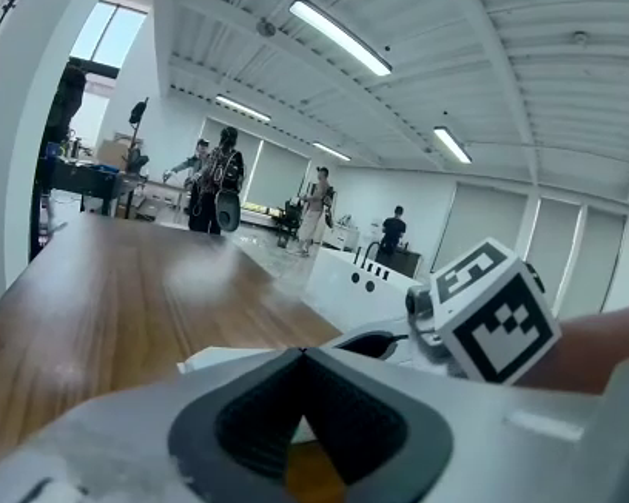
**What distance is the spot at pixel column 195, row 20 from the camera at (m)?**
1.91 metres.

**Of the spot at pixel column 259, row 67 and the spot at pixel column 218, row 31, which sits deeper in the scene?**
The spot at pixel column 259, row 67.

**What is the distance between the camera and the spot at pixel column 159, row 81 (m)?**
3.32 metres.

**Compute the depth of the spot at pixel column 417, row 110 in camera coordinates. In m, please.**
2.92 metres.

